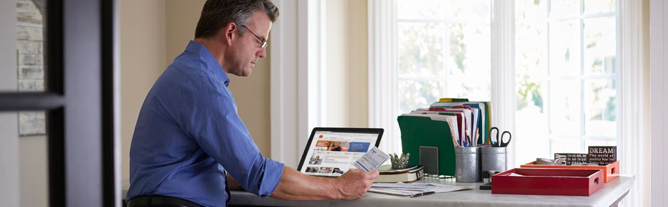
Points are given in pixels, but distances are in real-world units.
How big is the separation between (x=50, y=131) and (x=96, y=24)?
15 cm

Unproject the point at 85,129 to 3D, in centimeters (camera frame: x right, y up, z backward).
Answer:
(-32, -3, -82)

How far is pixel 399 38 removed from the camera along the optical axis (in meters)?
4.77

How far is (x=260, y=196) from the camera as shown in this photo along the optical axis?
2.05 m

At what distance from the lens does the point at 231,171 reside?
6.01ft

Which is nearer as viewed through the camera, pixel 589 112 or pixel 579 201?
pixel 579 201

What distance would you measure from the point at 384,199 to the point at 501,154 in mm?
607

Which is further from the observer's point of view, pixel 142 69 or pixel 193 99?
pixel 142 69

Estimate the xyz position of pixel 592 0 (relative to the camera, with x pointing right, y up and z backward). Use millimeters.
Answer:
(1704, 678, -4262)

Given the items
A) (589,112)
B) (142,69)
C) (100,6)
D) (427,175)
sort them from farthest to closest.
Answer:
(589,112)
(142,69)
(427,175)
(100,6)

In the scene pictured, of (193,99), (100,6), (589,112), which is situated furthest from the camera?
(589,112)

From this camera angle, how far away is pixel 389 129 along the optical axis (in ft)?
15.5

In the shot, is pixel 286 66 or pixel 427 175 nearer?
pixel 427 175

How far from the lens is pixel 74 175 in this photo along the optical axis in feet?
2.66

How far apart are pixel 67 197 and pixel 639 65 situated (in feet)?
12.9

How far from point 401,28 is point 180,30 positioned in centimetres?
169

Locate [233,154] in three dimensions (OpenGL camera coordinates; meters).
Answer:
(-0.28, -0.14, -1.80)

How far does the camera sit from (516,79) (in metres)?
4.62

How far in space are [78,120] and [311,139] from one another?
1.68 m

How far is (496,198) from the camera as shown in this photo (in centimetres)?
195

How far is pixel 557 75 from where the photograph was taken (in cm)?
447

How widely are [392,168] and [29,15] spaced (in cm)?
182

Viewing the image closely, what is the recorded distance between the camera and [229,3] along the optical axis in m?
2.09
